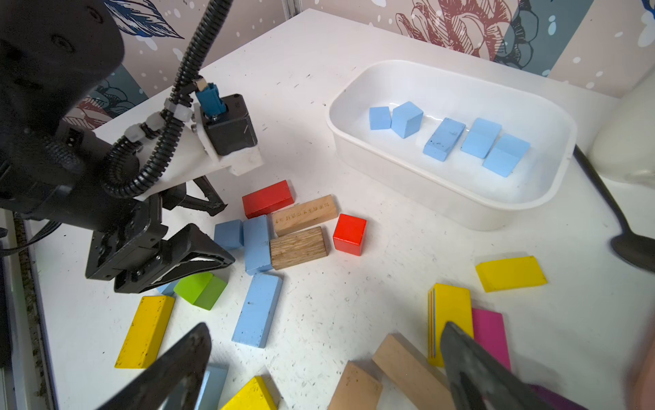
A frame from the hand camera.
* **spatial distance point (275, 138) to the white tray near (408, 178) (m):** 0.22
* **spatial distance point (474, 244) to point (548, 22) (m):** 0.37
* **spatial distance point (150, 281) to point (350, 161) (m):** 0.23
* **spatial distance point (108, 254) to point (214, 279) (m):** 0.09
